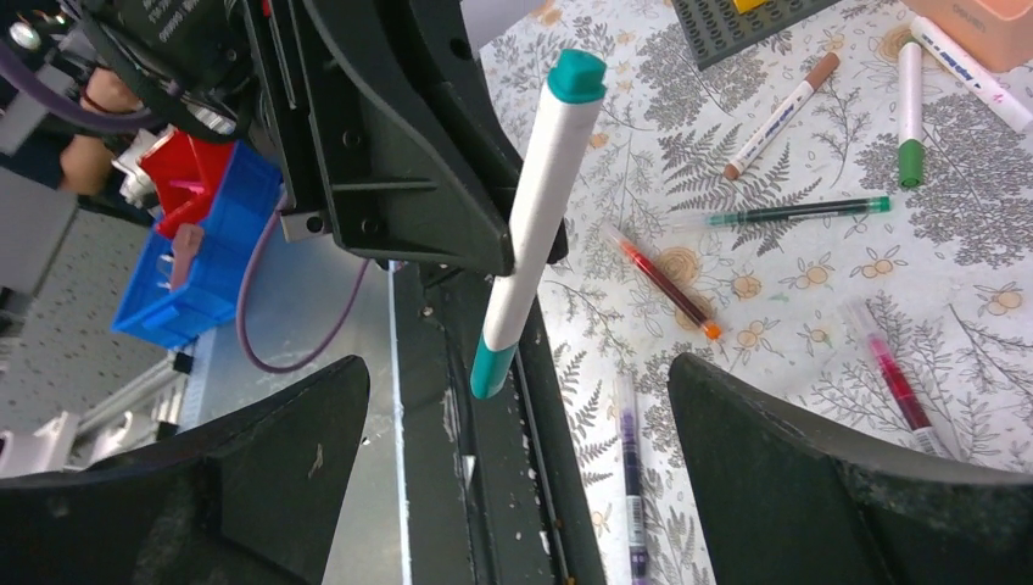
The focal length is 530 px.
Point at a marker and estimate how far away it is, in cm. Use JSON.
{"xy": [575, 90], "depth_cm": 10.6}
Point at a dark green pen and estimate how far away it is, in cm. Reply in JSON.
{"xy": [876, 204], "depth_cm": 33.7}
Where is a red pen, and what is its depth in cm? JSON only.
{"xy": [618, 240], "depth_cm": 43.5}
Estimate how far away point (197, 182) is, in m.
0.854
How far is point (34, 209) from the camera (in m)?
2.068
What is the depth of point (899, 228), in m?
0.328
